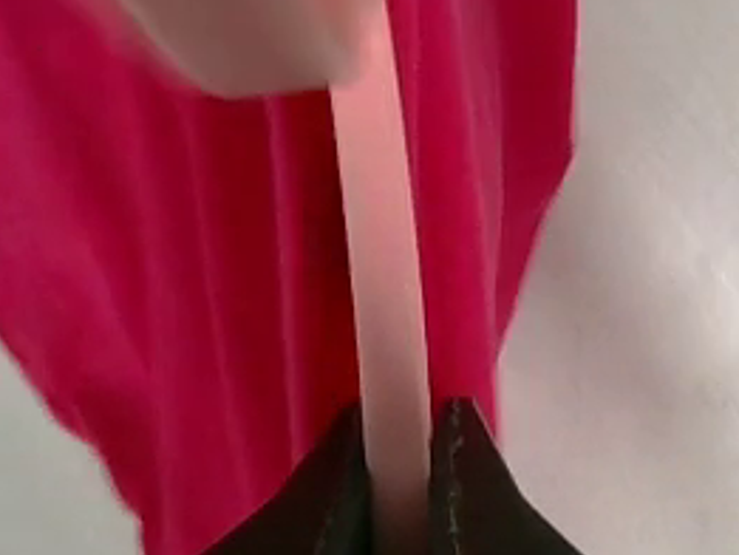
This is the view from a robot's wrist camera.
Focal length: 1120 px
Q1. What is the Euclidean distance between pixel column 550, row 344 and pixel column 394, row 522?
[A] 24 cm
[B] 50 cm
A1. [A] 24 cm

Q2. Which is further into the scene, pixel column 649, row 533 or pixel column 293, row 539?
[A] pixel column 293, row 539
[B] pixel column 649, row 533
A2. [B] pixel column 649, row 533

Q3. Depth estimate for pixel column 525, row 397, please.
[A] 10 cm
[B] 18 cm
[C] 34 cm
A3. [C] 34 cm

